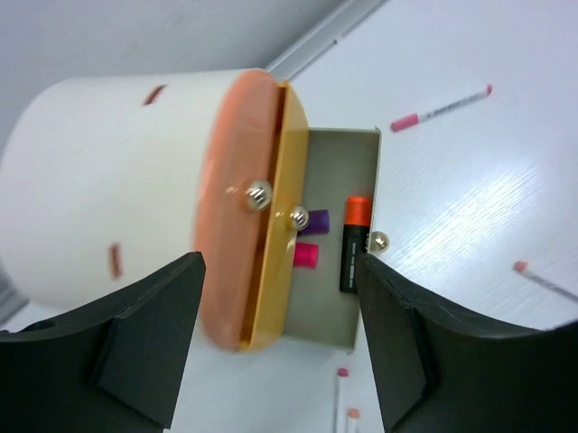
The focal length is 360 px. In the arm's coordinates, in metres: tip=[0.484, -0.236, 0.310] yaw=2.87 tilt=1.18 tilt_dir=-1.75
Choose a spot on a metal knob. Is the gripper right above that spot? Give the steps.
Metal knob: at (259, 194)
Spot straight below the gripper: (338, 300)
Offset right in the image: about -0.030 m
Offset up in the image: about 0.058 m
Image right, in the arm's axes = (cos(yaw), sin(yaw)) = (cos(2.87), sin(2.87)) = (-0.963, 0.268)
Image up, in the arm's axes = (-sin(yaw), cos(yaw)) = (-0.268, -0.963)
Move = offset right * image right + offset up * image up = -0.030 * (-0.963, 0.268) + 0.058 * (-0.268, -0.963) = (0.013, -0.064) m
New position = tip + move = (0.484, -0.236) + (0.013, -0.064) = (0.497, -0.300) m
Distance to move = sqrt(0.013^2 + (-0.064)^2) = 0.065 m
Lined up (within 0.02 m)? 0.065 >= 0.02, so no
